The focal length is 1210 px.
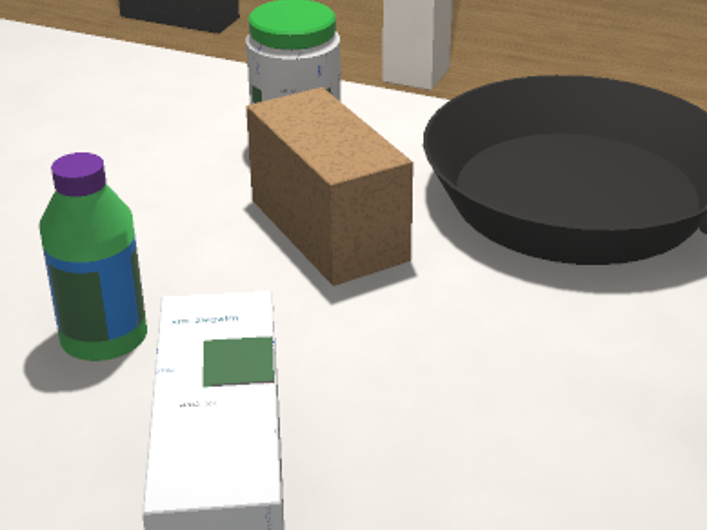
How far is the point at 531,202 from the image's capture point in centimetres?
91.1

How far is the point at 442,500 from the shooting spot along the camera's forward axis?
663 millimetres

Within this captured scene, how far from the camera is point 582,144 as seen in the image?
3.234 feet

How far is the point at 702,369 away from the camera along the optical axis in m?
0.752

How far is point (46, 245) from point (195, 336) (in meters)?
0.144

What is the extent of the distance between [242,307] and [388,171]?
0.609 feet

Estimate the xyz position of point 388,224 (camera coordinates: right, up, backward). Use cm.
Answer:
(2.4, 2.8, -82.5)

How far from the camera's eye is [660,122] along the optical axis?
0.971 m

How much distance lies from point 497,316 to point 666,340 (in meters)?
0.111

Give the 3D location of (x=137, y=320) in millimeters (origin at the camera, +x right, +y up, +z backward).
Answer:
(-136, -35, -769)

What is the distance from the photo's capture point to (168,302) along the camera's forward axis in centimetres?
66.4

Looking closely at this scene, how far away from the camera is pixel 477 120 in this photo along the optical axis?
38.45 inches

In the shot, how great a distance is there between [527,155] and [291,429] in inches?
14.34

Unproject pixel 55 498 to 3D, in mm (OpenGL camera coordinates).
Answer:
(-162, -127, -670)

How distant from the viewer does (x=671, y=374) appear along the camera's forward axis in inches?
29.44

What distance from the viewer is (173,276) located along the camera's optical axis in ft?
2.763

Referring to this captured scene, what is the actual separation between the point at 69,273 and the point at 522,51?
221.9 cm
